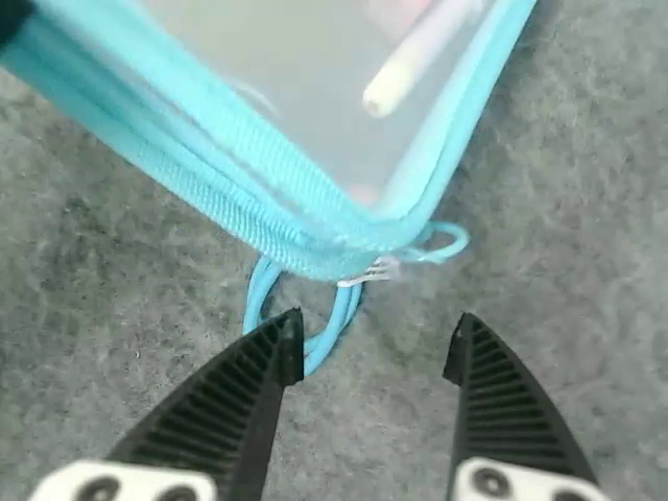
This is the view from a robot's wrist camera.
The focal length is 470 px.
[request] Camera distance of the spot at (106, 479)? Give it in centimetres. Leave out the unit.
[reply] 7.1
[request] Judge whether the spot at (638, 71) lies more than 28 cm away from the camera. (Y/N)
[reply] N
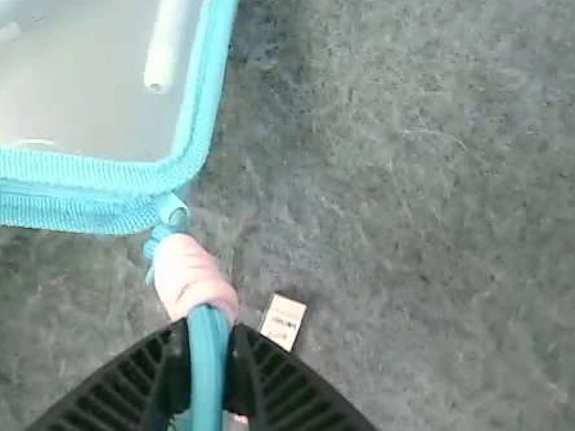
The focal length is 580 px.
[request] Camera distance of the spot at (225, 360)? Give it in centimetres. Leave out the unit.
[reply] 12.8
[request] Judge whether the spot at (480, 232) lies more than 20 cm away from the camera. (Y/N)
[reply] Y
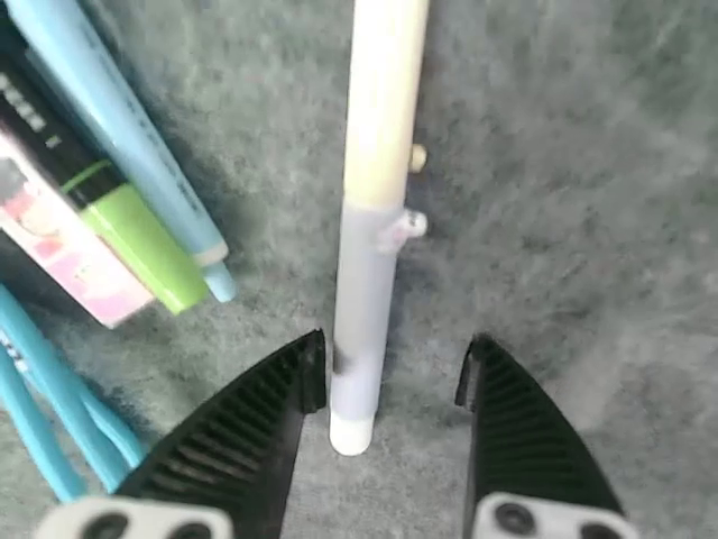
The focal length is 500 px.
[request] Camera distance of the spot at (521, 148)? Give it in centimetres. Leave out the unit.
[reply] 10.0
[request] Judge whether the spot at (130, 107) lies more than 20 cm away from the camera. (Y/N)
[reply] N
